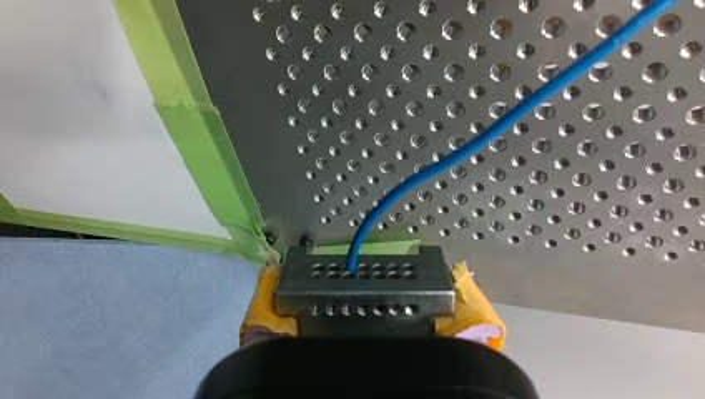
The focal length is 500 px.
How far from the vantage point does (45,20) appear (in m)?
0.287

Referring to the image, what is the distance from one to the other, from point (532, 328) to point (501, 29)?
0.782 feet

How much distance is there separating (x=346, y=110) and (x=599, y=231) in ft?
0.503

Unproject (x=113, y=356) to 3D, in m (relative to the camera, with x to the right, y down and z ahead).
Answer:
(-0.274, 0.162, 0.571)

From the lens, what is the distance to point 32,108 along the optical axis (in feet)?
1.159

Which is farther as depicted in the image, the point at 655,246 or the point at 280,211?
the point at 280,211

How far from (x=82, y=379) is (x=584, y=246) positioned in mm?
588

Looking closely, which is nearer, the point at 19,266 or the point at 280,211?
the point at 280,211

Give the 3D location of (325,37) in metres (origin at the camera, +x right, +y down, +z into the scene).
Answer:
(-0.014, -0.084, 0.239)

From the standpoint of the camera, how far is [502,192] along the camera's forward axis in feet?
0.904

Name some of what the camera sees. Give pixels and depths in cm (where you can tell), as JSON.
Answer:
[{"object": "green tape", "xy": [200, 142], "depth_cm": 32.2}, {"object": "blue cable", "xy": [499, 125]}, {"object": "tabletop", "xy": [581, 216], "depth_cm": 27.2}]

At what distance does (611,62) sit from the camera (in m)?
0.207

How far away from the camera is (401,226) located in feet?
1.060

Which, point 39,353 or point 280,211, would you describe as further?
point 39,353

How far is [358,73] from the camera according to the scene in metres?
0.248

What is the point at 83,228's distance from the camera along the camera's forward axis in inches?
18.29

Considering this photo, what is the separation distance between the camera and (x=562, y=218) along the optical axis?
0.907 feet

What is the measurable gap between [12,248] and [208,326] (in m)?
0.206
